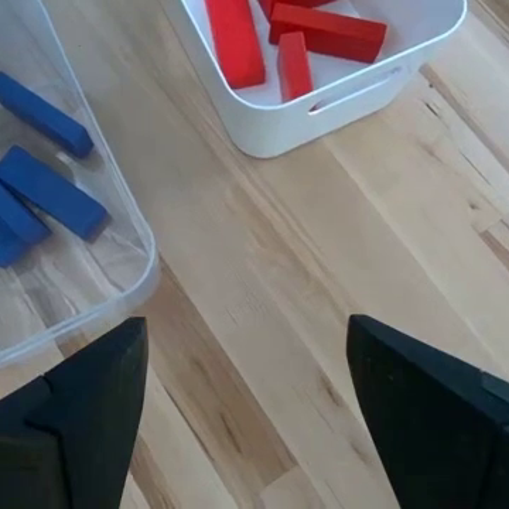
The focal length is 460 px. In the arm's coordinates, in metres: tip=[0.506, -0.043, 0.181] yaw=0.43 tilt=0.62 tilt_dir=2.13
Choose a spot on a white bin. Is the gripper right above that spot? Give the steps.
White bin: at (272, 126)
Going straight down, the gripper lands at: (254, 359)
Gap right in the picture ≈ 0.012 m
Gap up in the picture ≈ 0.125 m
Picture right, in the arm's axes = (cos(yaw), sin(yaw)) = (cos(0.43), sin(0.43)) = (0.909, 0.417)
Picture up, in the arm's axes = (-sin(yaw), cos(yaw)) = (-0.417, 0.909)
Move = gap right × picture right + gap up × picture up = 0.012 × (0.909, 0.417) + 0.125 × (-0.417, 0.909) = (-0.041, 0.119) m
Target = tip + move = (0.506, -0.043) + (-0.041, 0.119) = (0.465, 0.076) m
Distance to move = √((-0.041)² + 0.119²) = 0.126 m
Lined up (within 0.02 m)? 0.126 ≥ 0.02, so no
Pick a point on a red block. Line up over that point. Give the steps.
Red block: at (340, 36)
Going straight down, the gripper lands at: (254, 359)
Gap right in the picture ≈ 0.060 m
Gap up in the picture ≈ 0.208 m
Picture right, in the arm's axes = (cos(yaw), sin(yaw)) = (cos(0.43), sin(0.43)) = (0.909, 0.417)
Picture up, in the arm's axes = (-sin(yaw), cos(yaw)) = (-0.417, 0.909)
Move = gap right × picture right + gap up × picture up = 0.060 × (0.909, 0.417) + 0.208 × (-0.417, 0.909) = (-0.032, 0.214) m
Target = tip + move = (0.506, -0.043) + (-0.032, 0.214) = (0.474, 0.171) m
Distance to move = √((-0.032)² + 0.214²) = 0.216 m
Lined up to begin with (within 0.02 m)? 0.216 ≥ 0.02, so no
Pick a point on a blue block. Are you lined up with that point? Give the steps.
Blue block: at (33, 178)
Going straight down, the gripper lands at: (254, 359)
Gap right in the picture ≈ -0.141 m
Gap up in the picture ≈ 0.113 m
Picture right, in the arm's axes = (cos(yaw), sin(yaw)) = (cos(0.43), sin(0.43)) = (0.909, 0.417)
Picture up, in the arm's axes = (-sin(yaw), cos(yaw)) = (-0.417, 0.909)
Move = gap right × picture right + gap up × picture up = -0.141 × (0.909, 0.417) + 0.113 × (-0.417, 0.909) = (-0.175, 0.044) m
Target = tip + move = (0.506, -0.043) + (-0.175, 0.044) = (0.331, 0.001) m
Distance to move = √((-0.175)² + 0.044²) = 0.180 m
Lined up (within 0.02 m)? 0.180 ≥ 0.02, so no
